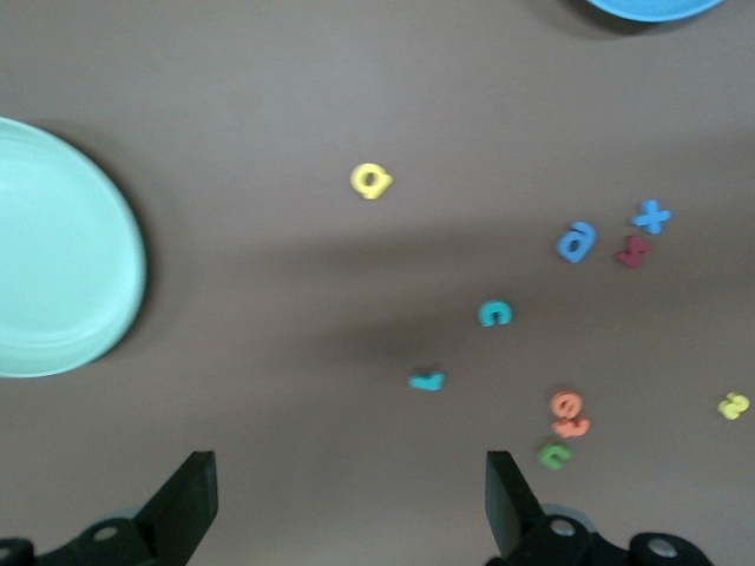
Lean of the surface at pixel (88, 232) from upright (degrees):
86
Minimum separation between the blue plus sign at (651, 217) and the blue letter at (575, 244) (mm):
36
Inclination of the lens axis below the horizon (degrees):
75
